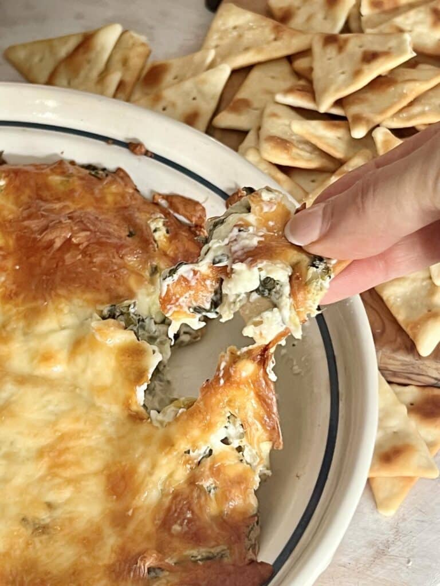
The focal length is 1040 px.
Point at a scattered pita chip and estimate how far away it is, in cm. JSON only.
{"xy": [251, 38], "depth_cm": 56.6}
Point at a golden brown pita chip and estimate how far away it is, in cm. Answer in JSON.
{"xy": [353, 62], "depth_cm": 53.9}
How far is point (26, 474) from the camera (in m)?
0.400
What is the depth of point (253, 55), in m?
0.556
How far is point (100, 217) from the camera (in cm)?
46.2
